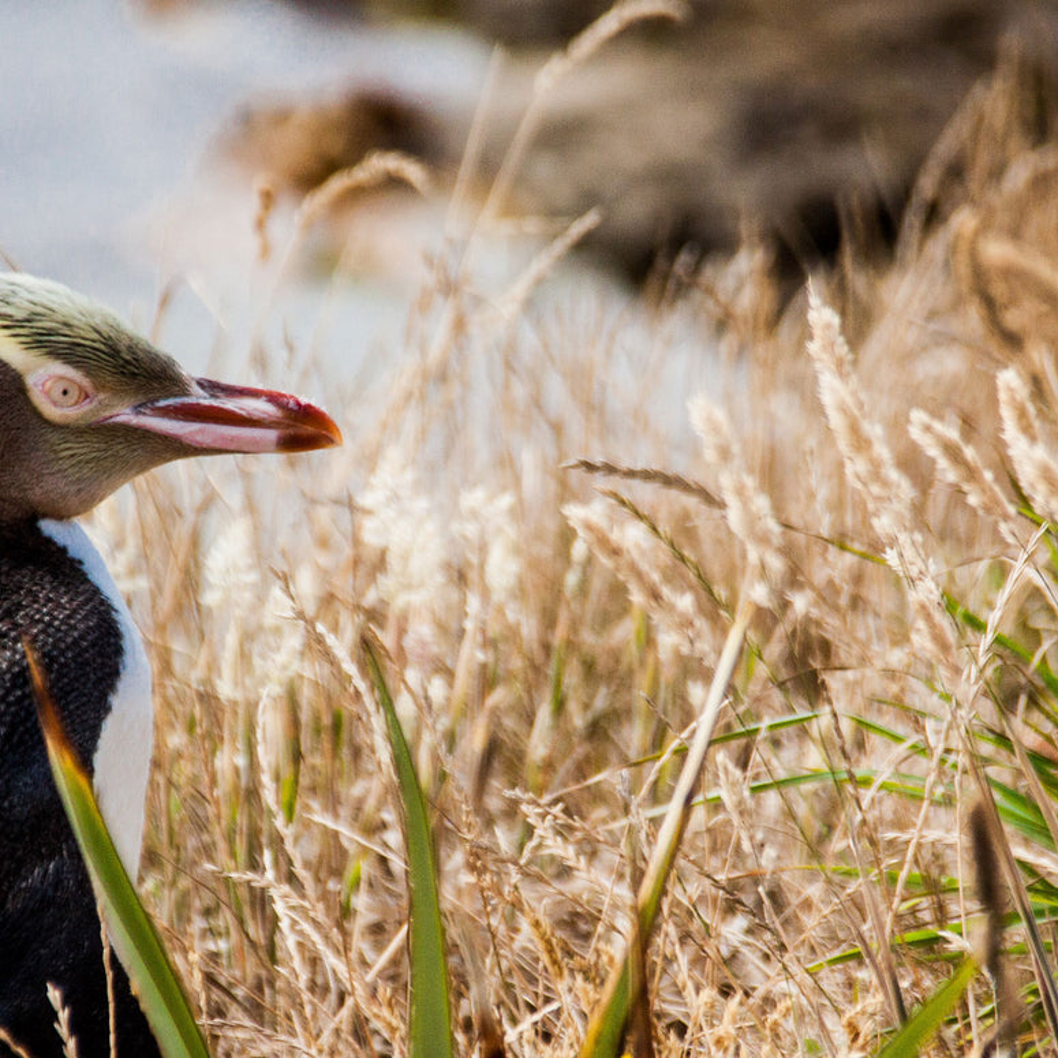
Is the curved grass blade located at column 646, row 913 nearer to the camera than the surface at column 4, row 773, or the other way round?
The curved grass blade located at column 646, row 913
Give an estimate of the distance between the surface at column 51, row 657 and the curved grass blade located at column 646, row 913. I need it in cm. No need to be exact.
29 centimetres
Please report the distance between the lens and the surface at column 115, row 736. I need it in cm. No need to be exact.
75 centimetres
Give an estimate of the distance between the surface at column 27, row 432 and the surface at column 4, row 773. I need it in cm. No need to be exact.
15 centimetres
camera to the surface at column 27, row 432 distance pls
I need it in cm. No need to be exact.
77 centimetres
